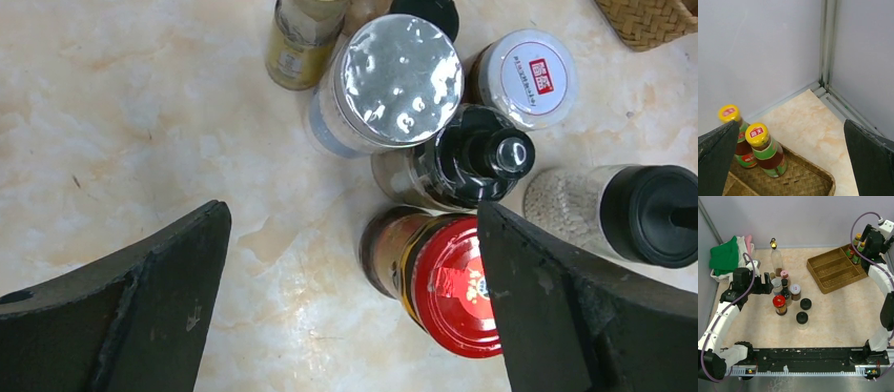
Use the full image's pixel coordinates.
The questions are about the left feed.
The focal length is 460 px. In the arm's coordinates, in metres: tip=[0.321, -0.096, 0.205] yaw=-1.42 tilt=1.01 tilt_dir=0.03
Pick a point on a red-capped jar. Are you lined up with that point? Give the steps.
Red-capped jar: pixel (455, 286)
Going straight down, the gripper lands at: (303, 211)
Gap right in the image ~ 0.059 m
Gap up in the image ~ -0.033 m
Image right, in the arm's axes = (cos(yaw), sin(yaw)) = (cos(-1.42), sin(-1.42)) = (0.150, -0.989)
Image up, in the arm's axes = (-sin(yaw), cos(yaw)) = (0.989, 0.150)
Move = gap right * image right + gap up * image up = 0.059 * (0.150, -0.989) + (-0.033) * (0.989, 0.150) = (-0.024, -0.063) m
New position = tip + move = (0.321, -0.096) + (-0.024, -0.063) = (0.297, -0.159) m
Length of the move = sqrt((-0.024)**2 + (-0.063)**2) = 0.067 m
Lined up (within 0.02 m)? 0.067 >= 0.02, so no
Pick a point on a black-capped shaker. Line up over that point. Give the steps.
Black-capped shaker: pixel (656, 214)
Going straight down, the gripper lands at: (303, 211)
Gap right in the image ~ 0.197 m
Gap up in the image ~ -0.002 m
Image right, in the arm's axes = (cos(yaw), sin(yaw)) = (cos(-1.42), sin(-1.42)) = (0.150, -0.989)
Image up, in the arm's axes = (-sin(yaw), cos(yaw)) = (0.989, 0.150)
Move = gap right * image right + gap up * image up = 0.197 * (0.150, -0.989) + (-0.002) * (0.989, 0.150) = (0.028, -0.195) m
New position = tip + move = (0.321, -0.096) + (0.028, -0.195) = (0.349, -0.291) m
Length of the move = sqrt(0.028**2 + (-0.195)**2) = 0.197 m
Already lined up (within 0.02 m)? 0.197 >= 0.02, so no
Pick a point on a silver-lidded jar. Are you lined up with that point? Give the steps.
Silver-lidded jar: pixel (400, 78)
Going straight down, the gripper lands at: (303, 211)
Gap right in the image ~ 0.028 m
Gap up in the image ~ 0.057 m
Image right, in the arm's axes = (cos(yaw), sin(yaw)) = (cos(-1.42), sin(-1.42)) = (0.150, -0.989)
Image up, in the arm's axes = (-sin(yaw), cos(yaw)) = (0.989, 0.150)
Move = gap right * image right + gap up * image up = 0.028 * (0.150, -0.989) + 0.057 * (0.989, 0.150) = (0.061, -0.019) m
New position = tip + move = (0.321, -0.096) + (0.061, -0.019) = (0.382, -0.115) m
Length of the move = sqrt(0.061**2 + (-0.019)**2) = 0.064 m
Lined up (within 0.02 m)? 0.064 >= 0.02, so no
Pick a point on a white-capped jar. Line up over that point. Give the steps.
White-capped jar: pixel (527, 77)
Going straight down, the gripper lands at: (303, 211)
Gap right in the image ~ 0.122 m
Gap up in the image ~ 0.079 m
Image right, in the arm's axes = (cos(yaw), sin(yaw)) = (cos(-1.42), sin(-1.42)) = (0.150, -0.989)
Image up, in the arm's axes = (-sin(yaw), cos(yaw)) = (0.989, 0.150)
Move = gap right * image right + gap up * image up = 0.122 * (0.150, -0.989) + 0.079 * (0.989, 0.150) = (0.096, -0.109) m
New position = tip + move = (0.321, -0.096) + (0.096, -0.109) = (0.417, -0.205) m
Length of the move = sqrt(0.096**2 + (-0.109)**2) = 0.145 m
Already lined up (within 0.02 m)? 0.145 >= 0.02, so no
